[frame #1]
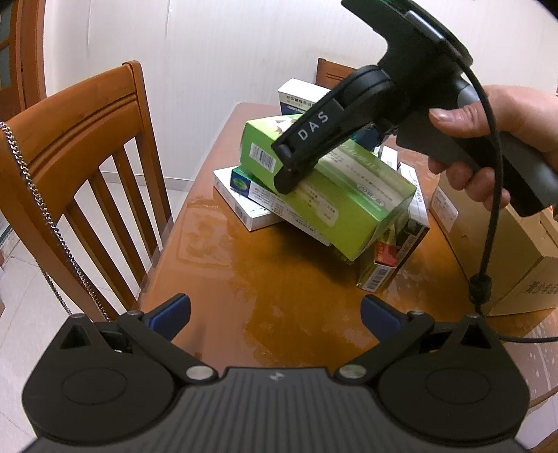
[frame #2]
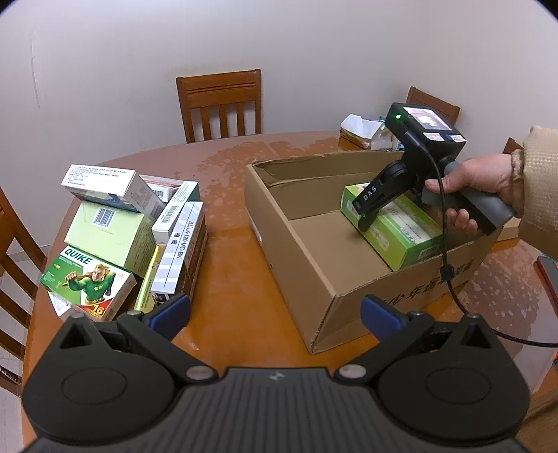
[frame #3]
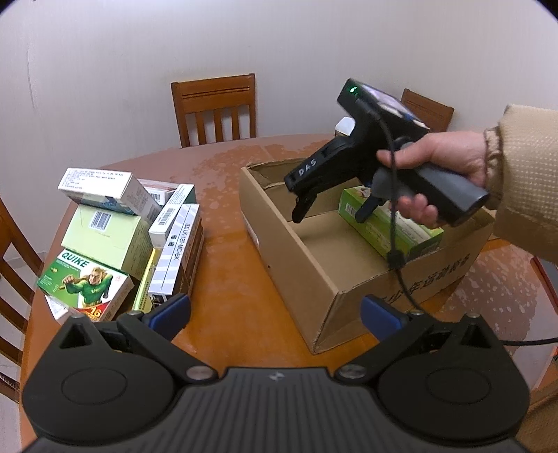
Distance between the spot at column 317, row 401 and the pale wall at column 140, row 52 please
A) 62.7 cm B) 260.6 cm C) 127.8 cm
C) 127.8 cm
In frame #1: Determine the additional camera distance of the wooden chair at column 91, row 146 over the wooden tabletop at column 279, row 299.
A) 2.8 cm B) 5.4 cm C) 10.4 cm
C) 10.4 cm
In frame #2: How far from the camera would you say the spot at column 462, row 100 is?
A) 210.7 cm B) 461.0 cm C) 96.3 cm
C) 96.3 cm
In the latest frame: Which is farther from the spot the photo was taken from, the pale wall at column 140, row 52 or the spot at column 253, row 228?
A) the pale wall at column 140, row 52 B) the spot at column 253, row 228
A) the pale wall at column 140, row 52
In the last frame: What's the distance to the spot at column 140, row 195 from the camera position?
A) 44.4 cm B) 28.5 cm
B) 28.5 cm
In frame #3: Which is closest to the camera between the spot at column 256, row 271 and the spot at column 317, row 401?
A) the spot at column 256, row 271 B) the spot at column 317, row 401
B) the spot at column 317, row 401
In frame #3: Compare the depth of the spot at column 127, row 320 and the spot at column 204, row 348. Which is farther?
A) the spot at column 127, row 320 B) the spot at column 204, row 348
B) the spot at column 204, row 348
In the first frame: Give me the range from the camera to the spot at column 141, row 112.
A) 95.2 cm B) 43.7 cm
B) 43.7 cm
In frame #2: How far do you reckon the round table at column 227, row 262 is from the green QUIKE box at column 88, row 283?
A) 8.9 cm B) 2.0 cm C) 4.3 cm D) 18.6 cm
D) 18.6 cm
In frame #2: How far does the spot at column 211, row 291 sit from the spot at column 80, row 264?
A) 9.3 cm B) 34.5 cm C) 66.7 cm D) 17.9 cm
D) 17.9 cm
